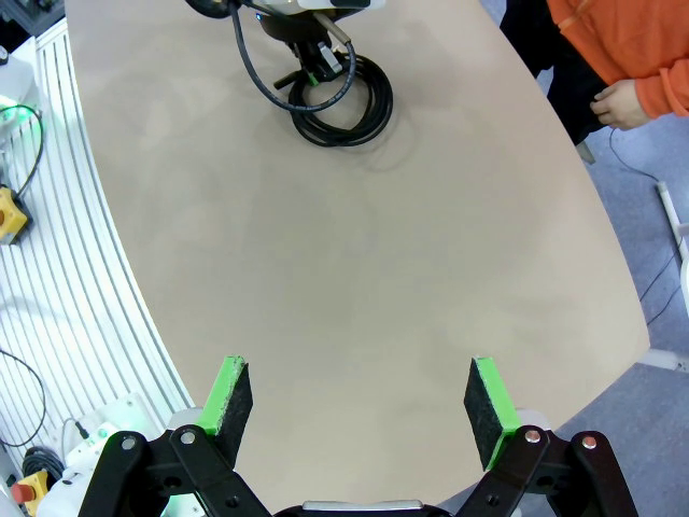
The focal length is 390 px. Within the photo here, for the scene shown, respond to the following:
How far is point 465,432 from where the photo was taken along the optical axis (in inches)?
17.40

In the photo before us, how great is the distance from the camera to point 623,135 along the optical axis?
55.92 inches

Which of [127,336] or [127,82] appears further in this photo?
[127,336]

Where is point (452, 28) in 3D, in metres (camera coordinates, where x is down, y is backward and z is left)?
(-0.338, -0.474, -0.151)

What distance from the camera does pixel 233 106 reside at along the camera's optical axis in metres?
0.45

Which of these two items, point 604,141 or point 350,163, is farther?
point 604,141

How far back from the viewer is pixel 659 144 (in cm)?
142.7

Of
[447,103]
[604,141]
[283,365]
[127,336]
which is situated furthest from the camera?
[604,141]

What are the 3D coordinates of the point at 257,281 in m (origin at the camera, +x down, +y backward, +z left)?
(0.017, -0.440, 0.100)

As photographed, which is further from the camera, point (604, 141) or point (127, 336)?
point (604, 141)

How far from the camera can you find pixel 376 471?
43.4 centimetres

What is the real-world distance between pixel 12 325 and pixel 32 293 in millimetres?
91

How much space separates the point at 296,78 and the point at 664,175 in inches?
74.35

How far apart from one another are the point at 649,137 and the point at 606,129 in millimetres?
305

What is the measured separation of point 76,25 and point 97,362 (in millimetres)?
571

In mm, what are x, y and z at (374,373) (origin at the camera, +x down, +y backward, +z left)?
(122, -441, -32)

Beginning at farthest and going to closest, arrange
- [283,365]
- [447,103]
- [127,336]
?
[127,336], [447,103], [283,365]

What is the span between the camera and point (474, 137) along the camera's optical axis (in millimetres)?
465

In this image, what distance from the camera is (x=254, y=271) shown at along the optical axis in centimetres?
44.0

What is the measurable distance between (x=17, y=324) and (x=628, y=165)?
2155 millimetres

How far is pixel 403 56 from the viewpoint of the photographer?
46.7 centimetres

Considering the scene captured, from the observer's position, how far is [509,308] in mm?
454

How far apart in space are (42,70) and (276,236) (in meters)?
0.71
